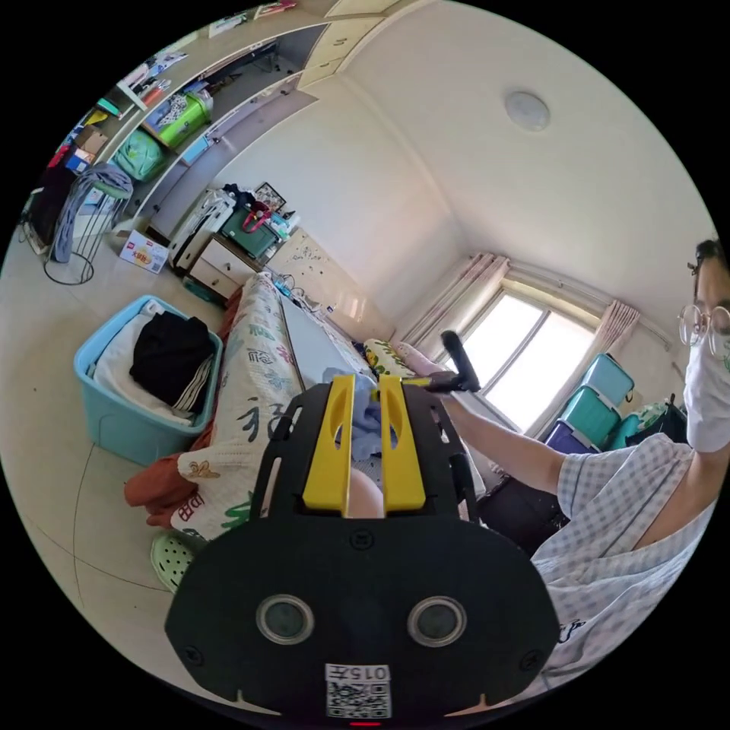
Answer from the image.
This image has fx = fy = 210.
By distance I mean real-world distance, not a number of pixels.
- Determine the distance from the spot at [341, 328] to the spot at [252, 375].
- About 236.6cm apart.
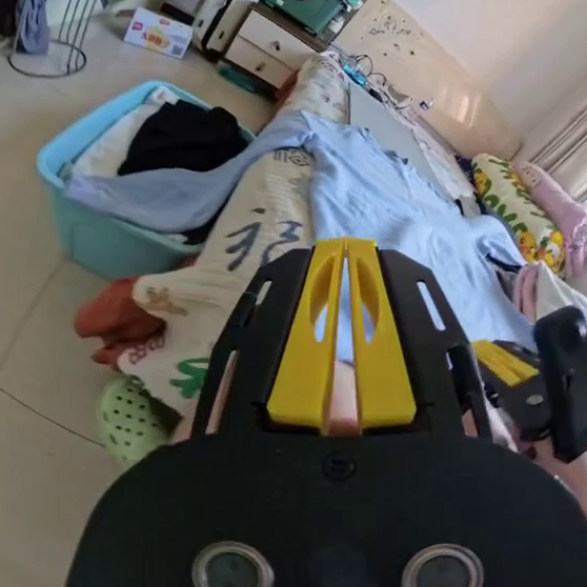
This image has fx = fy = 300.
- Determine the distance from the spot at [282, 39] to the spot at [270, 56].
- About 12.7cm apart.
